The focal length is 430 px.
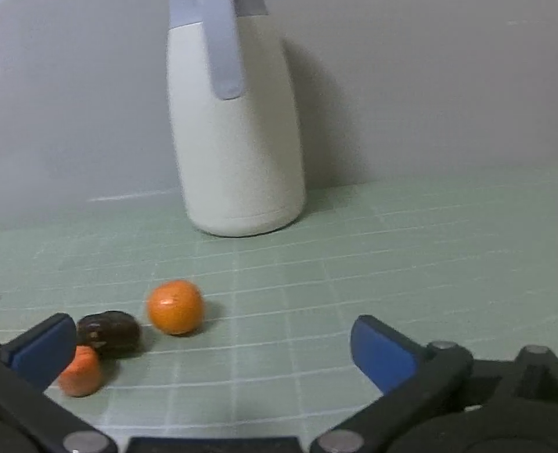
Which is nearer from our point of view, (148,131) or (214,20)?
(214,20)

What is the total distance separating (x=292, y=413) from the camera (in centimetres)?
21.3

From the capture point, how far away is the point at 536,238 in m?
0.349

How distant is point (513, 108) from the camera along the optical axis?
51.0 cm

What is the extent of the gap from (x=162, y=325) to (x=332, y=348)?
0.110 metres

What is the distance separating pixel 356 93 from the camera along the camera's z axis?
49.5 centimetres

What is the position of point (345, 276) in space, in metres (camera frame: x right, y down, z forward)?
(0.052, 0.039, 0.337)

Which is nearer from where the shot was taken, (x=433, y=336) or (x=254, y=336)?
(x=433, y=336)

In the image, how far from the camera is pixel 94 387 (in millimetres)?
231

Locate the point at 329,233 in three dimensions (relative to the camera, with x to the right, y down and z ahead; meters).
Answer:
(0.048, 0.007, 0.408)

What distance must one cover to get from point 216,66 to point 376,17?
256 millimetres

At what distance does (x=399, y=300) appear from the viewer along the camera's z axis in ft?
0.976

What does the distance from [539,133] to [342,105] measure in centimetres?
29.7

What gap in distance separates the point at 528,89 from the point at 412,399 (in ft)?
1.899

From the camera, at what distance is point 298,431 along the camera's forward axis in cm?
20.1

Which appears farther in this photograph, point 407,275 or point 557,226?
point 557,226

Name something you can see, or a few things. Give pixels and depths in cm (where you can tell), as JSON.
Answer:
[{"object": "dark fruit", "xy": [110, 333], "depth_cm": 24.6}, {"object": "small orange-red fruit", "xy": [81, 372]}]

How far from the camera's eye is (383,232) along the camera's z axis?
0.400 metres
